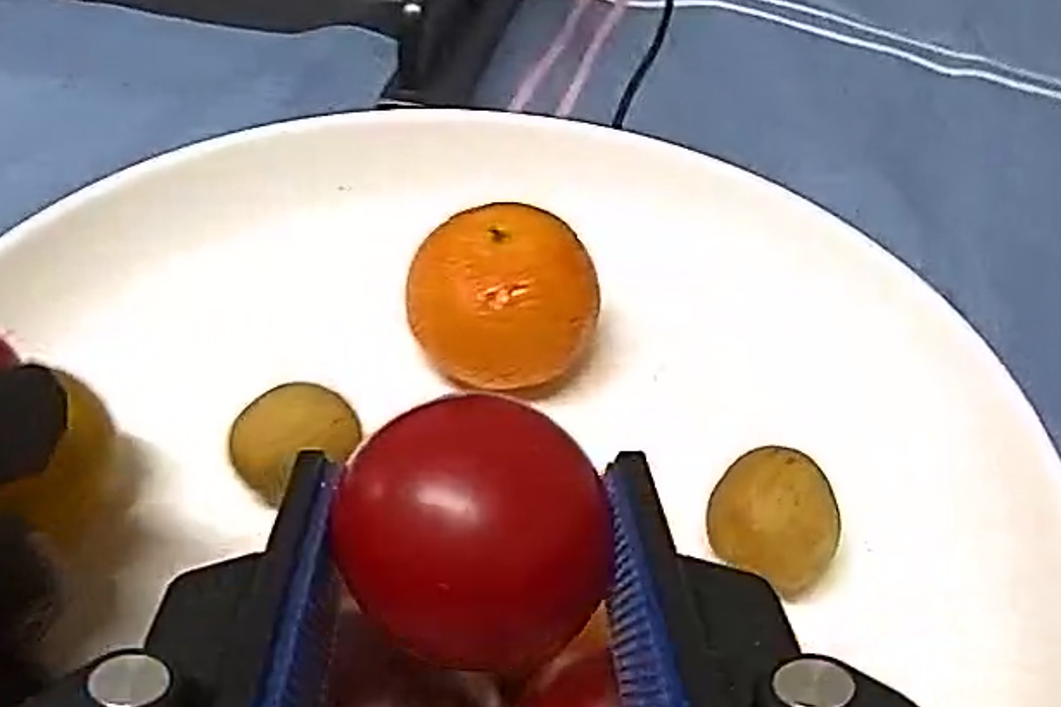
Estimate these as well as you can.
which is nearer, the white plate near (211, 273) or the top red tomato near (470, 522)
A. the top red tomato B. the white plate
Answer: A. the top red tomato
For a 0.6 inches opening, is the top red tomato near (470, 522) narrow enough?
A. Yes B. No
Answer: B. No
